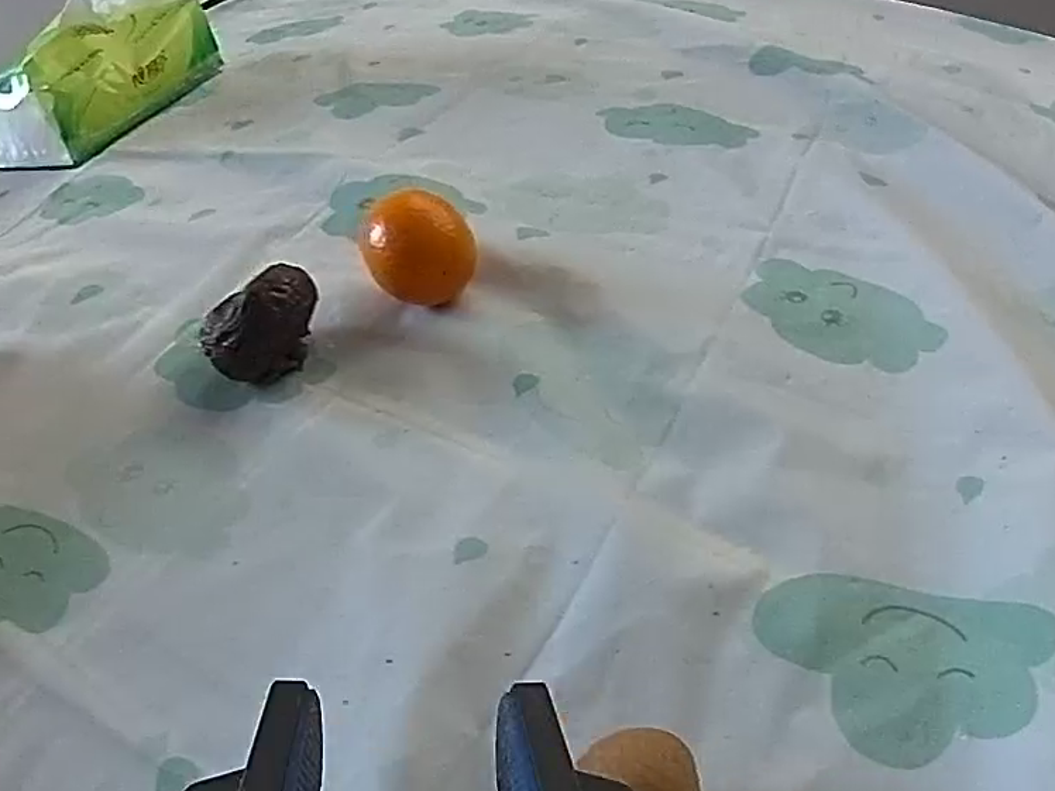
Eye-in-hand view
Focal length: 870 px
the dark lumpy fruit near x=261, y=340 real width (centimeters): 3.8
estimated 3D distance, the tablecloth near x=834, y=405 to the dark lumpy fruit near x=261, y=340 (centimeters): 16.0
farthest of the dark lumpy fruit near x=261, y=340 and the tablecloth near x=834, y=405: dark lumpy fruit
